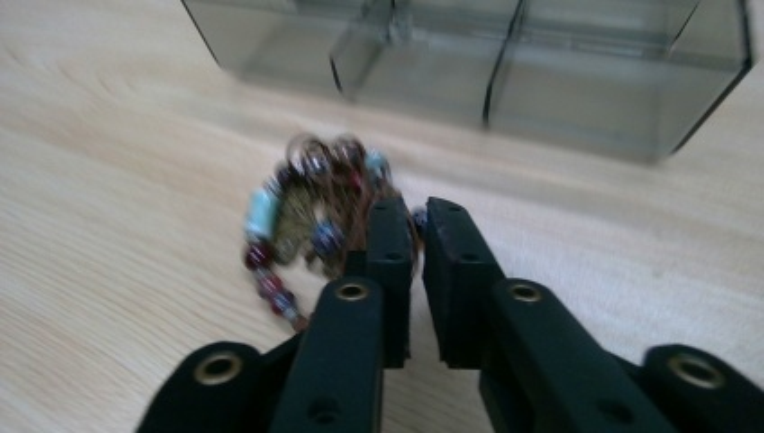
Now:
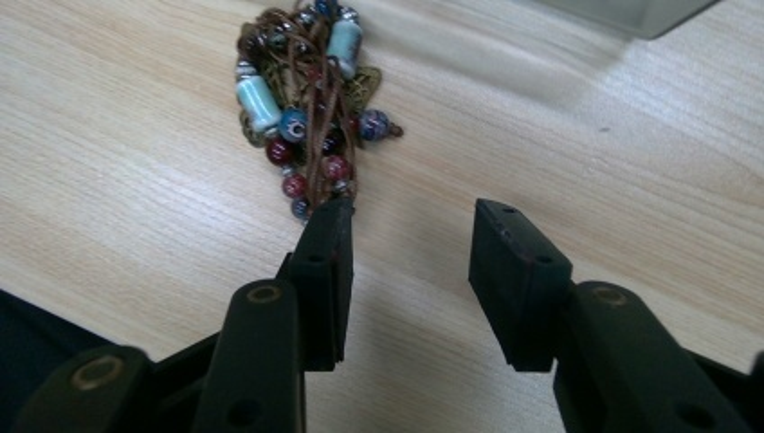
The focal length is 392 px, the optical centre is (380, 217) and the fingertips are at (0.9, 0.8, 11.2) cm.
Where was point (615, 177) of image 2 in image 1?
[690, 277]
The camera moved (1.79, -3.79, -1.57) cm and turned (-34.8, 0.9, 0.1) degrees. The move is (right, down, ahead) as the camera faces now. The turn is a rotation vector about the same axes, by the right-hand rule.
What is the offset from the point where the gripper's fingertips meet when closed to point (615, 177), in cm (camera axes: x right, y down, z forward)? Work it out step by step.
Match in image 1: (690, 277)
Lens distortion: small
Corrected for the turn = (690, 277) rotated by (34.8, -0.9, -0.1) degrees = (710, 25)
Disparity in y = 25 - 177 = -152 px
Pixels from centre = 25 - 217 = -192 px
Depth = (focal length · move down - pixels from centre · move ahead) / disparity = (392 · (-3.79) - (-192) · (-1.57)) / (-152) = (-1485.68 - 301.44) / (-152) = -1787.12 / (-152) = 11.8 cm
Right of the camera = (x - centre x) · depth / focal length = (615 - 380) · 11.8 / 392 = 7.1 cm
Down from the camera = (y - centre y) · depth / focal length = (177 - 217) · 11.8 / 392 = -1.2 cm
From the fingertips = (right, down, depth) - fingertips = (7.1, -1.2, 11.8) - (0.9, 0.8, 11.2) = (6.2, -2.0, 0.6) cm
Is that point where the fingertips would close? no
